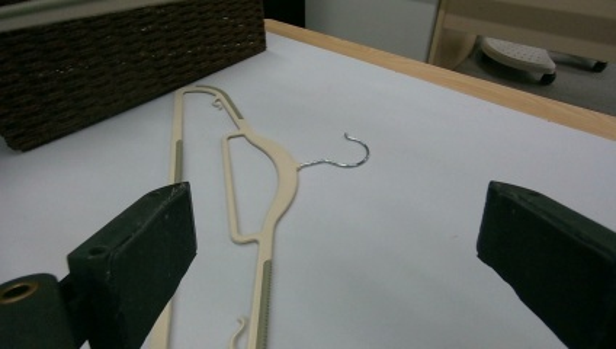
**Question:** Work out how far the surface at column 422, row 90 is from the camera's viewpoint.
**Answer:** About 42.0 cm from the camera.

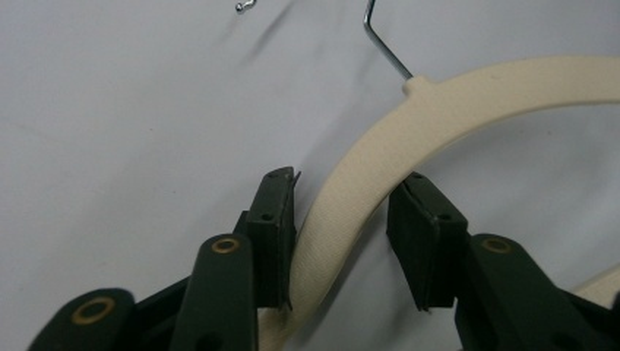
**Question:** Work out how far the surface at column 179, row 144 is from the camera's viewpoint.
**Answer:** About 12.4 cm from the camera.

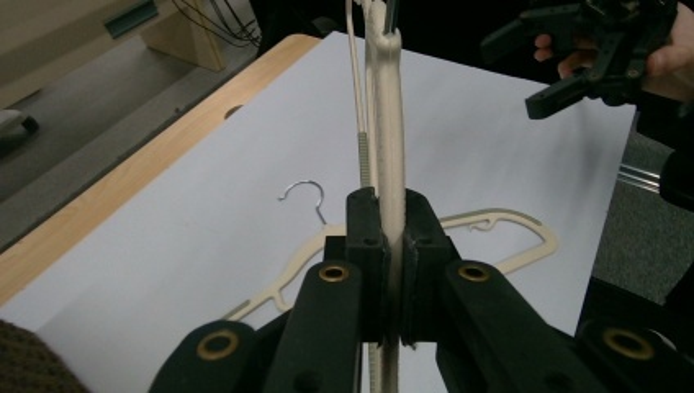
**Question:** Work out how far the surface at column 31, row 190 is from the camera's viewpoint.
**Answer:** About 131.6 cm from the camera.

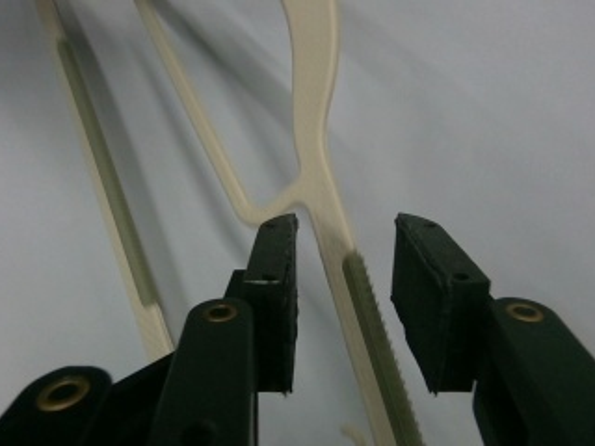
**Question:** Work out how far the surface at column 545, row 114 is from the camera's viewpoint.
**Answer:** About 18.4 cm from the camera.

